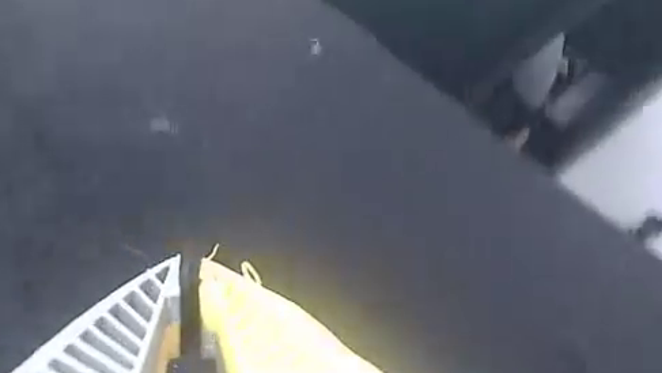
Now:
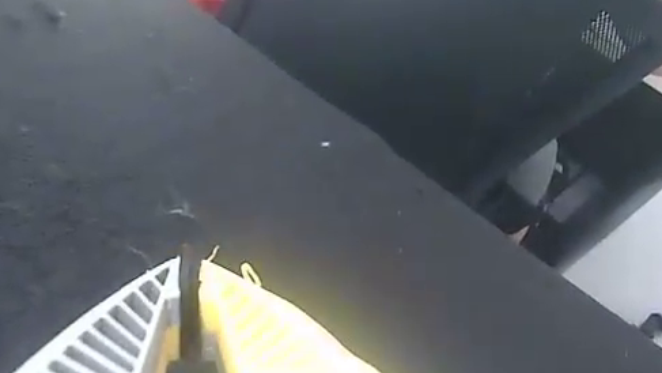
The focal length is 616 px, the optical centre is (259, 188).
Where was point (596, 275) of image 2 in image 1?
[594, 176]
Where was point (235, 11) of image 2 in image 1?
out of view
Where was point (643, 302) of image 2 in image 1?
[640, 203]
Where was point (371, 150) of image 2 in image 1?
[371, 50]
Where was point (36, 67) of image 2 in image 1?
out of view
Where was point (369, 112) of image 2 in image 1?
[367, 11]
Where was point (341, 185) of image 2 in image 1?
[340, 89]
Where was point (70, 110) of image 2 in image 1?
[45, 15]
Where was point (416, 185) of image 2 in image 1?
[418, 87]
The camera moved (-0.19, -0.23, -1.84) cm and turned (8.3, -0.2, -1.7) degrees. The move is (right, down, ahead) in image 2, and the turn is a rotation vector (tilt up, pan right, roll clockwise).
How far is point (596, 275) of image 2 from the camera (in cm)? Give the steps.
Match in image 1: (594, 176)
Lens distortion: small
With the camera's turn undone = (594, 176) rotated by (-8.3, 0.2, 1.7) degrees = (599, 276)
Disparity in x = 599 − 596 = 3 px, too small to triangulate
Depth ≈ 184.9 cm
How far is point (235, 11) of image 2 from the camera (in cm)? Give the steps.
Match in image 1: out of view, so can't triangulate
Depth ≈ 90.3 cm
